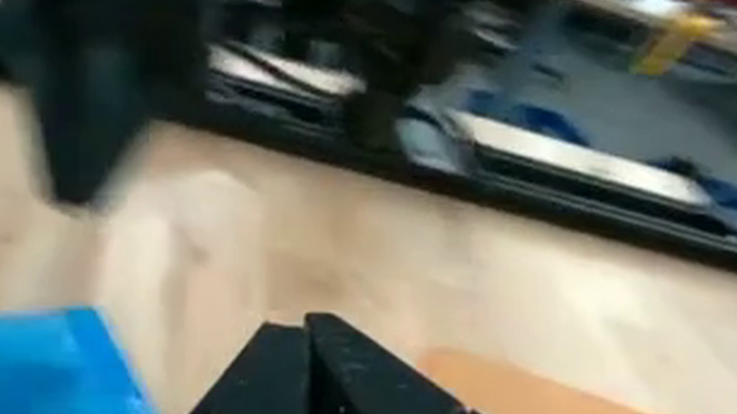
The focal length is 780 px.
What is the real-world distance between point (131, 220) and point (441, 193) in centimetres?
26.4

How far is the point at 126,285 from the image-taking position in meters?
0.39

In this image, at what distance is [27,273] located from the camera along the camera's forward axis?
36.2 centimetres

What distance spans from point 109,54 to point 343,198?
313mm

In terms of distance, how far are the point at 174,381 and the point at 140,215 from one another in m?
0.13

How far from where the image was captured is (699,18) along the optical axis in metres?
2.29

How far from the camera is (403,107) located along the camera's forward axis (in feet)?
1.94

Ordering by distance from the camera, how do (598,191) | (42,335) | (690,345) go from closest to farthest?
(42,335), (690,345), (598,191)

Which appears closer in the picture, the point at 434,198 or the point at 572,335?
the point at 572,335

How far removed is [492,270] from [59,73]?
360mm

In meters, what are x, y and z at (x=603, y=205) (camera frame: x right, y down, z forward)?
(0.184, -0.001, 0.672)

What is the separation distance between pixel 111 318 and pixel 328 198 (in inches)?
8.48

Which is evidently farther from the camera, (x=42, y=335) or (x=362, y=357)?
(x=42, y=335)

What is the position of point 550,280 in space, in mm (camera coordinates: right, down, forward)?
(121, 51, 566)

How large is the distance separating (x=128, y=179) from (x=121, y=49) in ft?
0.74

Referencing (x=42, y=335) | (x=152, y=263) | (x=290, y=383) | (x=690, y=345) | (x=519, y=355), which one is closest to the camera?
(x=290, y=383)

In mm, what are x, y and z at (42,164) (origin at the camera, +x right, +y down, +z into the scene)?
(-109, -14, 247)

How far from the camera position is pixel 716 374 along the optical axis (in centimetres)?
54.3

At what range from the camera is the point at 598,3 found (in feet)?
7.31

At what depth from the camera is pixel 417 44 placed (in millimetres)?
555

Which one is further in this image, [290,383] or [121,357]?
[121,357]

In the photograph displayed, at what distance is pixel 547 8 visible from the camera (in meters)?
2.53

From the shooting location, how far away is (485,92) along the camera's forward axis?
289.5 cm
